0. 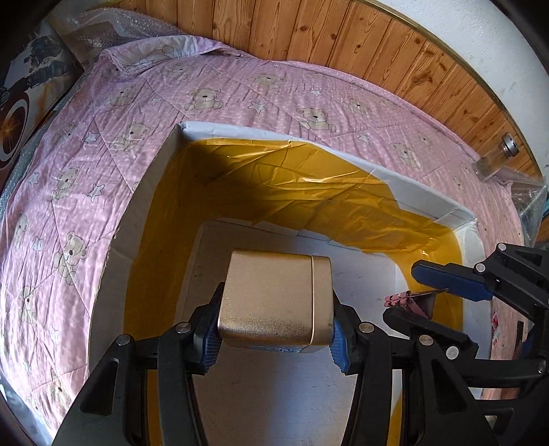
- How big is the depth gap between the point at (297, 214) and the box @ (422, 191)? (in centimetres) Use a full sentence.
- The extra depth of the point at (297, 214) over the box @ (422, 191) is 5.5 cm.
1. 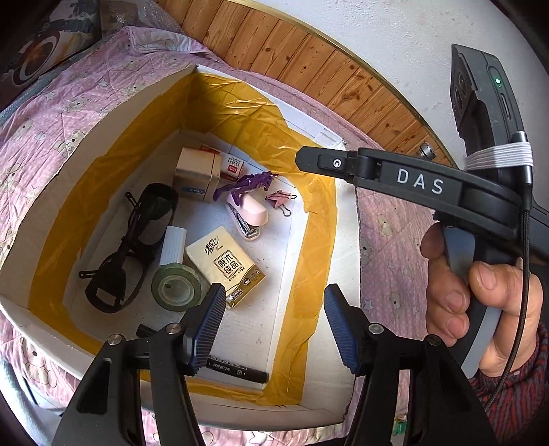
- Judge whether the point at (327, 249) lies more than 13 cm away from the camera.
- Yes
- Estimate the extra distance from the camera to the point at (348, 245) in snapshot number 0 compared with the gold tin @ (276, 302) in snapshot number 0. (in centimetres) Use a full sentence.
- The depth gap between the gold tin @ (276, 302) in snapshot number 0 and the farther point at (348, 245) in snapshot number 0 is 11.7 cm.
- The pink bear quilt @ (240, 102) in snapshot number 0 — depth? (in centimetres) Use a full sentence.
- Relative to the camera, the pink bear quilt @ (240, 102) in snapshot number 0 sits at a depth of 27.9 cm.
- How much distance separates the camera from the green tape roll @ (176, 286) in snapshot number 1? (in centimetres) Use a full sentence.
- The green tape roll @ (176, 286) in snapshot number 1 is at a depth of 17.8 cm.
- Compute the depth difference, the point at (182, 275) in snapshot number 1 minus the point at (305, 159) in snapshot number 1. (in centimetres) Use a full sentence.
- Compared with the point at (305, 159) in snapshot number 1, the point at (182, 275) in snapshot number 1 is farther from the lens by 3.1 cm.
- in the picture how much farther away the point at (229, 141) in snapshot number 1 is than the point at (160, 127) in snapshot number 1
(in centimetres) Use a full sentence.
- The distance from the camera to the point at (229, 141) in snapshot number 1 minus the distance to the point at (160, 127) in snapshot number 1 comes out to 8.2 cm.
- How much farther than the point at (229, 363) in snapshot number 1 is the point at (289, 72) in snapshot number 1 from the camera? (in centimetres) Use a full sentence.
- The front-to-back separation from the point at (229, 363) in snapshot number 1 back to the point at (289, 72) in snapshot number 1 is 32.3 cm.
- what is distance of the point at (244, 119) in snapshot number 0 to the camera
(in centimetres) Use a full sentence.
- From where the picture was taken, the point at (244, 119) in snapshot number 0 is about 26.5 cm away.
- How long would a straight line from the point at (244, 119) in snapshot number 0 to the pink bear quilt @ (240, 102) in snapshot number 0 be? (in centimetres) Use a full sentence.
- distance from the point at (244, 119) in snapshot number 0 to the pink bear quilt @ (240, 102) in snapshot number 0 is roughly 4.4 cm
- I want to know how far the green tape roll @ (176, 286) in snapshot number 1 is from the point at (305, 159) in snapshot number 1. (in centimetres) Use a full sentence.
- distance from the green tape roll @ (176, 286) in snapshot number 1 to the point at (305, 159) in snapshot number 1 is roughly 15.8 cm
